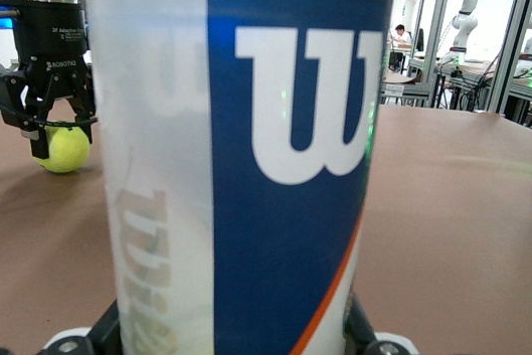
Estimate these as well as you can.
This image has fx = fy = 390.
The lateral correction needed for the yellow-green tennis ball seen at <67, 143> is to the left.
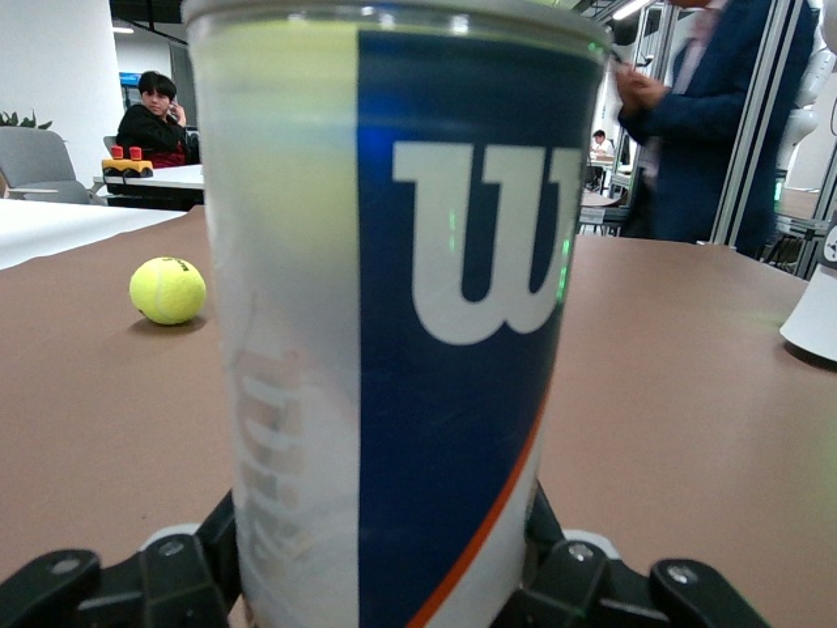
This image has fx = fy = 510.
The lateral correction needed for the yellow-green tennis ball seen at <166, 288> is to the left.
